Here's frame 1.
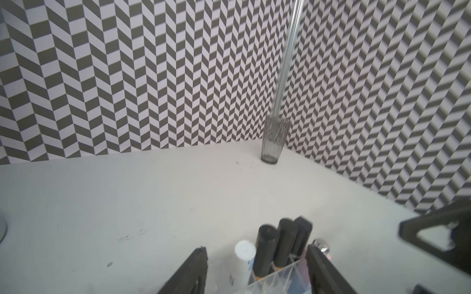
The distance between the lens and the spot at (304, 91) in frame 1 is 27 in.
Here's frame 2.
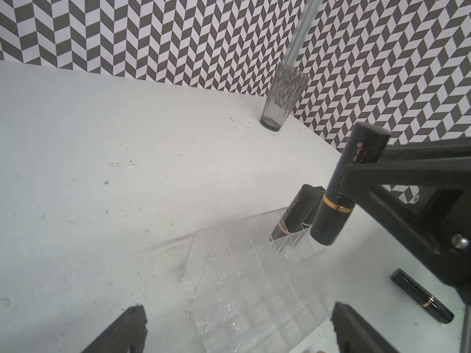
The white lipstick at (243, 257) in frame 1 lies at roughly 5 in from the camera.
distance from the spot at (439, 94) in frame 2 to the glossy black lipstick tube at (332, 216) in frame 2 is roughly 24 in
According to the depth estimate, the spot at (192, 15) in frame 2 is 21 in from the camera.
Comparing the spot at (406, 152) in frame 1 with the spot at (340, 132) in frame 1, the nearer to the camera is the spot at (406, 152) in frame 1.
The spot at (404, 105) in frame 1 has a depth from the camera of 19 in.
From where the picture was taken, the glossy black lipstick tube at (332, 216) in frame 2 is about 6 in away.
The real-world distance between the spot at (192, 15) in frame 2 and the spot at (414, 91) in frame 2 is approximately 23 in.
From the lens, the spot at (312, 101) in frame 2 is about 30 in away.
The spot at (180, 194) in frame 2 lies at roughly 12 in from the camera.
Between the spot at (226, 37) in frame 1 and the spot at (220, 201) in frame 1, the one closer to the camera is the spot at (220, 201) in frame 1.
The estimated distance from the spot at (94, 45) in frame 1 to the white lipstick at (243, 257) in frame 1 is 19 in.
